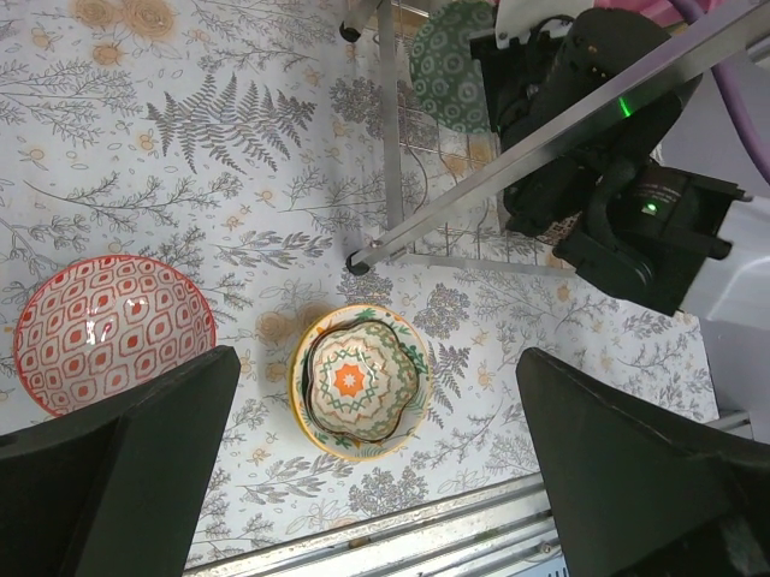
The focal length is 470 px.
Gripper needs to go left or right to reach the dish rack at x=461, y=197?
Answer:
right
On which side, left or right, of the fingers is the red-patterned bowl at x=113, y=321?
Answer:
left
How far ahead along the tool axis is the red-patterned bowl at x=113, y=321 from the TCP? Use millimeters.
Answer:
around 128 mm
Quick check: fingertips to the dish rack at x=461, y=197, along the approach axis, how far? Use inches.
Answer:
around 6.3 in
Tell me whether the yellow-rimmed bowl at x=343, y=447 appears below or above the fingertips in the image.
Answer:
below
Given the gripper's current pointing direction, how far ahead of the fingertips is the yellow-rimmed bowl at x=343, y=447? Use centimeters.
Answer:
around 6.0 cm
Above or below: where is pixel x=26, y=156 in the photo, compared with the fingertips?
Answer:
above
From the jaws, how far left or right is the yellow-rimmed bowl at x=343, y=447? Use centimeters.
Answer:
left by 3.0 cm
